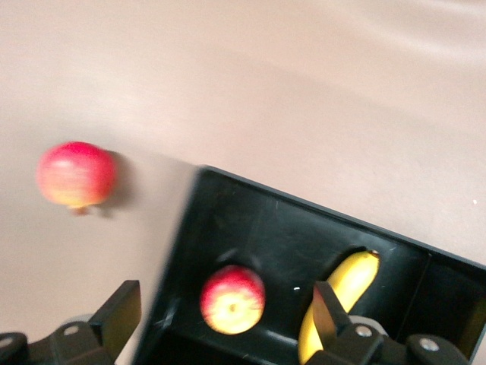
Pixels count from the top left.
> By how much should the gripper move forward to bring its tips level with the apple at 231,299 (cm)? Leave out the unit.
15.6
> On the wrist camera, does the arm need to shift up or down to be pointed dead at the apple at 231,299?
down
